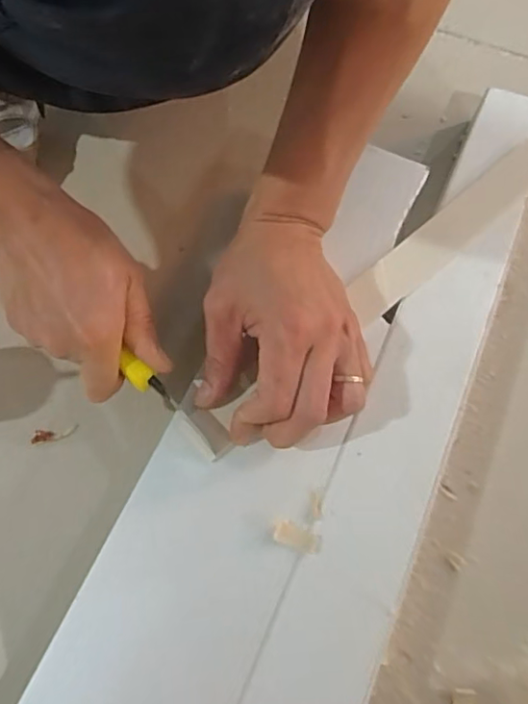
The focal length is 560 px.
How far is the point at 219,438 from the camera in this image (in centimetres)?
34.9

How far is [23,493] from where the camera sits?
37.8cm

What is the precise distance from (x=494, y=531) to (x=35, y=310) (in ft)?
1.044

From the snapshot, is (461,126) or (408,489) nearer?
(408,489)

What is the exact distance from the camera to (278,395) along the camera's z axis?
312 millimetres

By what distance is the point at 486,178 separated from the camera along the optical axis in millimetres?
416

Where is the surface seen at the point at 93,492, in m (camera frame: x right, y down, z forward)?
(-0.115, 0.094, 0.381)

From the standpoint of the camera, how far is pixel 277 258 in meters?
0.327

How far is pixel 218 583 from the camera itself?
1.069 ft

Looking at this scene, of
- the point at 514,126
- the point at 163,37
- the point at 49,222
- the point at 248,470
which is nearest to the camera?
the point at 163,37

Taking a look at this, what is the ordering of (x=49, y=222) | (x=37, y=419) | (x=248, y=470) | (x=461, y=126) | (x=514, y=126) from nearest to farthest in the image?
1. (x=49, y=222)
2. (x=248, y=470)
3. (x=37, y=419)
4. (x=514, y=126)
5. (x=461, y=126)

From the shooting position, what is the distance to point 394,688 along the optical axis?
35.2 centimetres

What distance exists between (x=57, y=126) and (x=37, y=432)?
0.874ft

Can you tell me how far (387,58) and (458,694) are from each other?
35.7 centimetres

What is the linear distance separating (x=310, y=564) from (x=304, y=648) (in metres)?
0.040

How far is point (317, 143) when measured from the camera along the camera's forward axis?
305mm

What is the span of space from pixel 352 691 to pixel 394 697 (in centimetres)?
5.6

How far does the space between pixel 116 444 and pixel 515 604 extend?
26.8cm

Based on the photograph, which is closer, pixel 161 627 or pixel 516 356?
pixel 161 627

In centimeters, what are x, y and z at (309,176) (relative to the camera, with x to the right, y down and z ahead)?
(2.6, -10.2, 31.6)

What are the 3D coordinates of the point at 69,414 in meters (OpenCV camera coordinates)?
(-0.138, 0.043, 0.394)

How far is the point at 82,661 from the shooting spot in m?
0.312

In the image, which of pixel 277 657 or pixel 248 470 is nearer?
pixel 277 657
